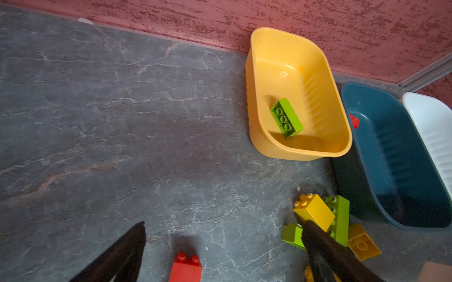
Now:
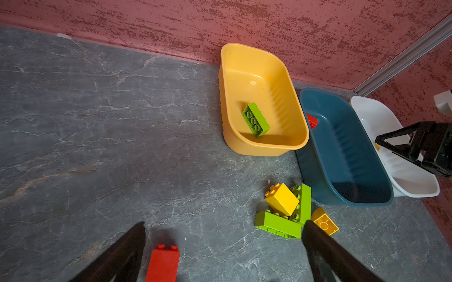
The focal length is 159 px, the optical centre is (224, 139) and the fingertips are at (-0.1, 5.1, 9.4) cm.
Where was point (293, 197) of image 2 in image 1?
[328, 212]
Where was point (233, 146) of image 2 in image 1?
[260, 147]
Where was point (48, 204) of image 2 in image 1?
[70, 202]
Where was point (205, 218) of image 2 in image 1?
[227, 227]
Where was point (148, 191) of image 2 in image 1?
[169, 194]
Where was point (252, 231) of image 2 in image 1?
[279, 244]
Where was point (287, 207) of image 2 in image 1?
[321, 222]
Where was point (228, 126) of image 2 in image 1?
[257, 125]
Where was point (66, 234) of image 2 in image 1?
[87, 235]
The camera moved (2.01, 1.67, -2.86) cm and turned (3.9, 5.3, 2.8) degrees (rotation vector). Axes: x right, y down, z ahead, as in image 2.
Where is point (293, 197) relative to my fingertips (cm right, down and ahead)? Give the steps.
Match in image 1: (328, 212)
Lens distortion: small
With the camera's turn undone = (328, 212) rotated by (-3.9, -5.3, -2.8) degrees = (315, 216)
Parallax in x = 315 - 293 = 22 px
Pixels from centre = 315 - 224 = 91 px
Depth = (focal length · move right - pixels from centre · move ahead) / parallax = (159 · 2.01 - 91 · (-2.86)) / 22 = (319.59 - (-260.26)) / 22 = 579.85 / 22 = 26.4 cm
Right of the camera ≈ 11.4 cm
Down from the camera ≈ 9.0 cm
Offset = (right, down, depth) - fingertips = (11.4, 9.0, 26.4) - (-0.1, 5.1, 9.4) = (11.5, 3.9, 17.0) cm
Between the fingers? no
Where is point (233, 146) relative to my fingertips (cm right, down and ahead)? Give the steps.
Match in image 1: (260, 147)
Lens distortion: small
With the camera's turn undone = (260, 147) rotated by (-3.9, -5.3, -2.8) degrees = (246, 156)
Parallax in x = 246 - 233 = 13 px
Pixels from centre = 246 - 224 = 22 px
Depth = (focal length · move right - pixels from centre · move ahead) / parallax = (159 · 2.01 - 22 · (-2.86)) / 13 = (319.59 - (-62.92)) / 13 = 382.51 / 13 = 29.4 cm
Right of the camera = (x - centre x) · depth / focal length = (233 - 224) · 29.4 / 159 = 1.7 cm
Down from the camera = (y - centre y) · depth / focal length = (146 - 139) · 29.4 / 159 = 1.3 cm
Offset = (right, down, depth) - fingertips = (1.7, 1.3, 29.4) - (-0.1, 5.1, 9.4) = (1.8, -3.8, 20.0) cm
Between the fingers? no
